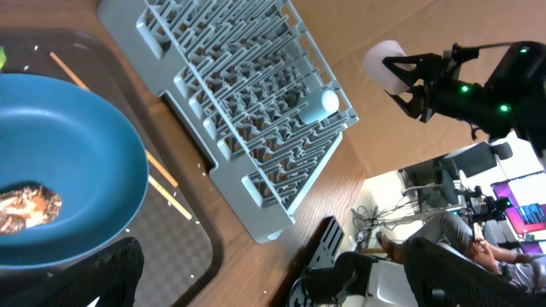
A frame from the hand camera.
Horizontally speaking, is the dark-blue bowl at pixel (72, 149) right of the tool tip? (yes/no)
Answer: no
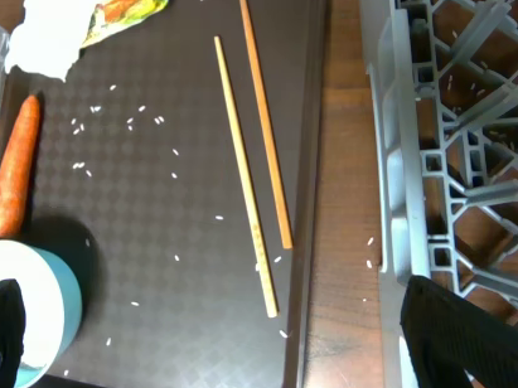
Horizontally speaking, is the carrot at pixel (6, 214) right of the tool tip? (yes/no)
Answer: no
